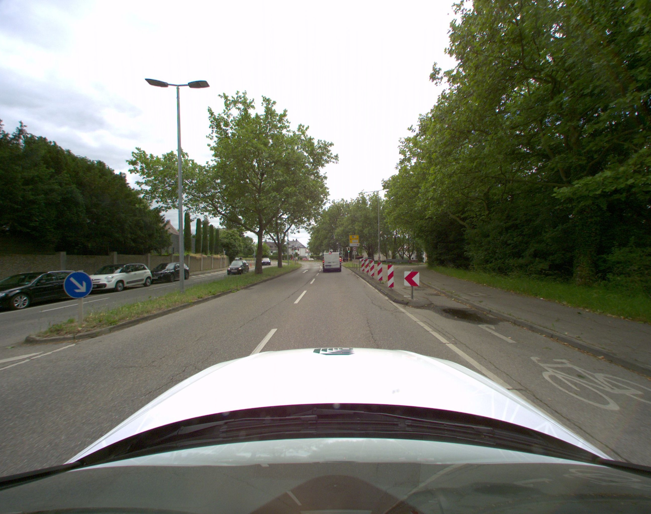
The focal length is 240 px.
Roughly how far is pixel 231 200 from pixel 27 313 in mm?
10620

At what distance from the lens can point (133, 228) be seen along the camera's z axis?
20509mm

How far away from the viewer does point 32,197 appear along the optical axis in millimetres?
12077

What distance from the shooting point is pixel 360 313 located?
659cm

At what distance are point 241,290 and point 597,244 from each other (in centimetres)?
1552

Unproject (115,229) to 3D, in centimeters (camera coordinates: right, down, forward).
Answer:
(-1599, -189, 1815)

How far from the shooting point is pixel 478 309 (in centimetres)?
715

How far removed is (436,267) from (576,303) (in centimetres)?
1509

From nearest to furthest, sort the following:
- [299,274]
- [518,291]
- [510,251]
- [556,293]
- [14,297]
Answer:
[556,293] < [518,291] < [14,297] < [510,251] < [299,274]

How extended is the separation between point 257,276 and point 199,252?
25471mm

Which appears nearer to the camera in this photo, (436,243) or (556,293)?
(556,293)

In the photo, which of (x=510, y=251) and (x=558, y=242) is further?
(x=510, y=251)

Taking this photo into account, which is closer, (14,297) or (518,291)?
(518,291)

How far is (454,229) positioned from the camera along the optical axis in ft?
71.5

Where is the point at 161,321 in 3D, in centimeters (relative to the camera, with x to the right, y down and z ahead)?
(-432, 168, 623)

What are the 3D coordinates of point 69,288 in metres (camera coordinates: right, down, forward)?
(-5.83, 0.73, 5.46)

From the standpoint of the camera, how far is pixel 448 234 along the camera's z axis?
22.6 meters

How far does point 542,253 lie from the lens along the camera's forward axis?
10.7 m

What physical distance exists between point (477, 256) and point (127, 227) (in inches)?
997

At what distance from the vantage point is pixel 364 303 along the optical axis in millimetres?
7914

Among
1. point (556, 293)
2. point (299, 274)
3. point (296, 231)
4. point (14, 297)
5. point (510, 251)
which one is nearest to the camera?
point (556, 293)

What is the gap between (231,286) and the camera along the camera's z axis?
12187 millimetres

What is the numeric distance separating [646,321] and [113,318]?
11532mm
